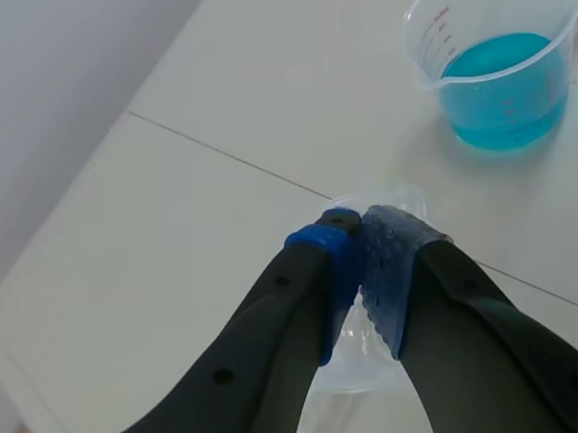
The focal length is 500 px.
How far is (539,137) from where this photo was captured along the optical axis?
30.1 cm

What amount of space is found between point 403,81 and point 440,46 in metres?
0.059

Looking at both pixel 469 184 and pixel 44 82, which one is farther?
pixel 44 82

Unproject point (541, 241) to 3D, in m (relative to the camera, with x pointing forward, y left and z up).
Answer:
(0.275, -0.144, -0.014)

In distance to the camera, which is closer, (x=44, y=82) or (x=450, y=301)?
(x=450, y=301)

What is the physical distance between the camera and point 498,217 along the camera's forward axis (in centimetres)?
29.3

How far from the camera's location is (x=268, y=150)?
412 mm

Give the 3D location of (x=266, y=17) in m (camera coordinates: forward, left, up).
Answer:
(0.493, 0.022, 0.198)

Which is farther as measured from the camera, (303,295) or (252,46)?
(252,46)

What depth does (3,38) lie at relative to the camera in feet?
1.856

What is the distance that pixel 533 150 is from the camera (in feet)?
0.985

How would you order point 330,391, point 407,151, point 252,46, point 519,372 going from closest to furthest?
point 519,372
point 330,391
point 407,151
point 252,46

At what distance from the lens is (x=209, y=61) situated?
19.95 inches

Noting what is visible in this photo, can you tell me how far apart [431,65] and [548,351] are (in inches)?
11.15

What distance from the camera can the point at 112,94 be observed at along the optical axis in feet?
2.221

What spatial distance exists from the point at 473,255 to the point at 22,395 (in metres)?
0.379

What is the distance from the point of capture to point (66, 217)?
509 millimetres

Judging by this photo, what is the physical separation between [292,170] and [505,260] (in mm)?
175

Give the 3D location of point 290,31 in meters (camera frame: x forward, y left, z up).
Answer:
(0.466, -0.002, 0.174)

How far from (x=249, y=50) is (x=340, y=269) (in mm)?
427

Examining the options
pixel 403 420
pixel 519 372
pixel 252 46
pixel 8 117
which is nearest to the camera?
pixel 519 372

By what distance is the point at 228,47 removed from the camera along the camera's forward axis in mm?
501

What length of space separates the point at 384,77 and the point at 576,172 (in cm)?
16.2
